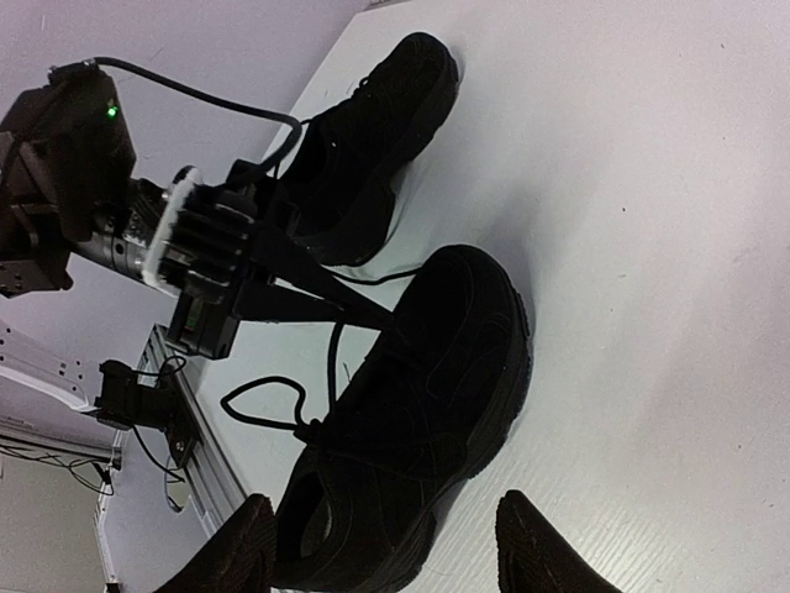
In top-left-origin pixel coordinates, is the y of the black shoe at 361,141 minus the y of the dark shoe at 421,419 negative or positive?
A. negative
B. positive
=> A
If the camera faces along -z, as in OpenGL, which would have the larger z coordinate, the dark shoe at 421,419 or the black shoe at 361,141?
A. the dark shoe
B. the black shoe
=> A
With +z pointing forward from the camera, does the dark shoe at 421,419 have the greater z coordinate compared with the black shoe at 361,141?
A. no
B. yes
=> A
